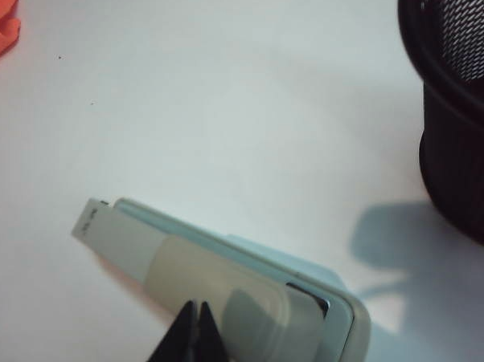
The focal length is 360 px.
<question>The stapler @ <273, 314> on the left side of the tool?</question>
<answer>No.</answer>
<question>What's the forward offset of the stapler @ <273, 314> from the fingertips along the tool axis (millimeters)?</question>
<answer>9</answer>
